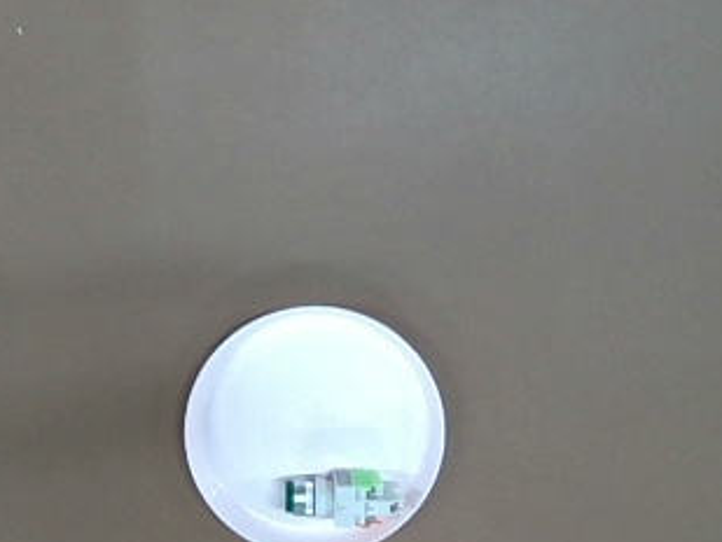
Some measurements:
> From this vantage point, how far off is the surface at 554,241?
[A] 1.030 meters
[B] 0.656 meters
[B]
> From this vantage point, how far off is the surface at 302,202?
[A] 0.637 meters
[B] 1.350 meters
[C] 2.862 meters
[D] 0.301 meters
[A]
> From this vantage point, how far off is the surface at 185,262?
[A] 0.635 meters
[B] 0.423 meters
[A]
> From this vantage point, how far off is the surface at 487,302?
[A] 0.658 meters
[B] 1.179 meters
[A]
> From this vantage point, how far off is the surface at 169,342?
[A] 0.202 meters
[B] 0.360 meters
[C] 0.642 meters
[C]
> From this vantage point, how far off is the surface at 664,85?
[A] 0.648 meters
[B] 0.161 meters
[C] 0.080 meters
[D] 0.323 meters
[A]
